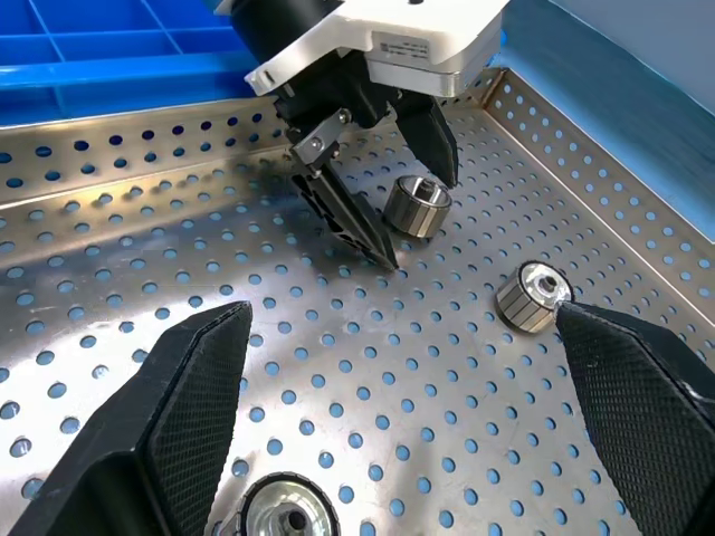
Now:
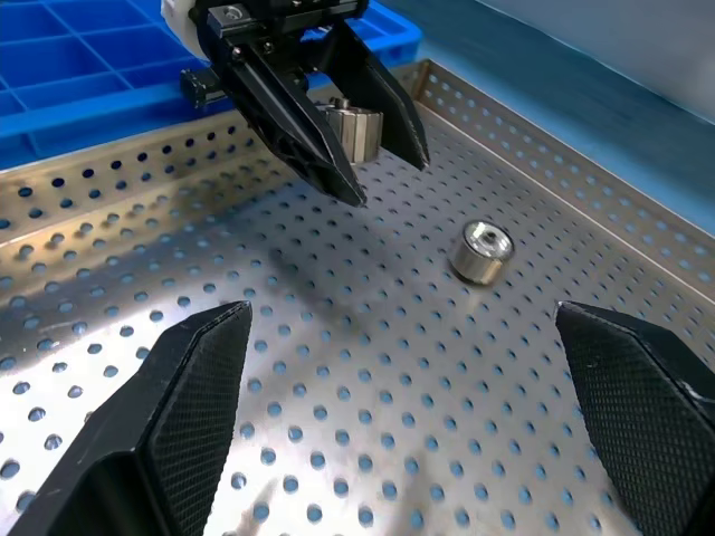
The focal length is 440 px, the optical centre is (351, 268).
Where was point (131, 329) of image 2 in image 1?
[133, 323]
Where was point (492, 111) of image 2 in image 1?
[567, 134]
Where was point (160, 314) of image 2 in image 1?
[167, 310]
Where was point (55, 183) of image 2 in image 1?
[80, 146]
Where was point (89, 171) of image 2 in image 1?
[118, 138]
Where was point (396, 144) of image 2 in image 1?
moved
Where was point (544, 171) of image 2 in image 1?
[615, 211]
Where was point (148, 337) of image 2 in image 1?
[149, 336]
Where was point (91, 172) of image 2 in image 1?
[119, 139]
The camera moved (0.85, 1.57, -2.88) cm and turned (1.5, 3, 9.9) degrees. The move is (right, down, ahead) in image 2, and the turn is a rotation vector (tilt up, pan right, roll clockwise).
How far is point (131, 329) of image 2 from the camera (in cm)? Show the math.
In image 1: (133, 323)
Lens distortion: small
Corrected for the turn = (133, 323) rotated by (-1.5, -3, -9.9) degrees = (117, 376)
Disparity in y = 376 − 329 = 47 px
Pixels from centre = 376 − 268 = 108 px
Depth = (focal length × move down − pixels from centre × move ahead) ÷ disparity = (440 × 1.57 − 108 × (-2.88)) ÷ 47 = (690.8 − (-311.04)) ÷ 47 = 1001.84 ÷ 47 = 21.3 cm
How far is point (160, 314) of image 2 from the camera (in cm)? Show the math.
In image 1: (167, 310)
Lens distortion: small
Corrected for the turn = (167, 310) rotated by (-1.5, -3, -9.9) degrees = (150, 357)
Disparity in y = 357 − 314 = 43 px
Pixels from centre = 357 − 268 = 89 px
Depth = (focal length × move down − pixels from centre × move ahead) ÷ disparity = (440 × 1.57 − 89 × (-2.88)) ÷ 43 = (690.8 − (-256.32)) ÷ 43 = 947.12 ÷ 43 = 22.0 cm
